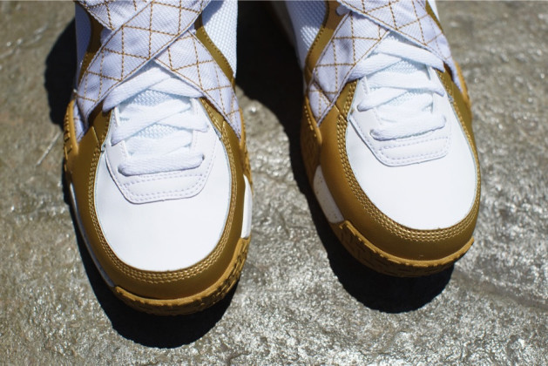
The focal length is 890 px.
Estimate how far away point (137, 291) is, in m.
0.54
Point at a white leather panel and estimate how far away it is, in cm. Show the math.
Pixel: (165, 219)
Edges: (104, 233), (227, 205)
Size in pixels = sqrt((227 - 104)^2 + (233 - 205)^2) = 126 px
Actual size: about 7.7 cm
Distance from the camera = focal length * actual size / size in pixels = 890 * 7.7 / 126 = 54.4 cm
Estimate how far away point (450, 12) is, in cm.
72.5
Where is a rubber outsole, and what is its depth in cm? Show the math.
Pixel: (358, 238)
Edges: (301, 128), (417, 276)
Size in pixels = sqrt((417 - 301)^2 + (276 - 128)^2) = 188 px
Actual size: about 12.0 cm
Distance from the camera = focal length * actual size / size in pixels = 890 * 12.0 / 188 = 56.8 cm
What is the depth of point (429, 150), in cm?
55.9
